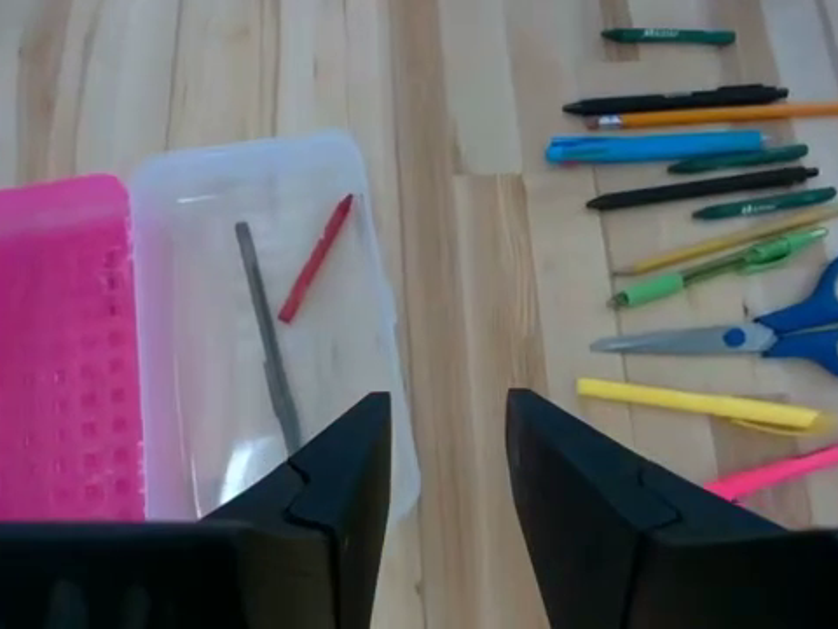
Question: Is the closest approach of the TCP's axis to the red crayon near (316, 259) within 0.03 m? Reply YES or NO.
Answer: NO

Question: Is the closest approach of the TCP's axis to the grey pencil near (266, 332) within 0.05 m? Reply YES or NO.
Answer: NO

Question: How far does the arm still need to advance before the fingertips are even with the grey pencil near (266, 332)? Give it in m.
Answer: 0.209 m along the approach axis.

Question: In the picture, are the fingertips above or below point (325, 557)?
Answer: In the picture, the fingertips are above point (325, 557).

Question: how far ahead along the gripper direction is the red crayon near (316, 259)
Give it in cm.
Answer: The red crayon near (316, 259): 23.3 cm.

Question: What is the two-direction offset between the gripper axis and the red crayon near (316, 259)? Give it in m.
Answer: To center the red crayon near (316, 259) on the tool axis, the gripper moves 0.061 m to the left and 0.026 m down.

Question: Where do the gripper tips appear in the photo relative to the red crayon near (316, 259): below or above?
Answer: The gripper tips appear below the red crayon near (316, 259) in the photo.

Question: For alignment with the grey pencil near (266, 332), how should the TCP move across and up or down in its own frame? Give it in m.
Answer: Move 0.089 m to the left and 0.064 m down.

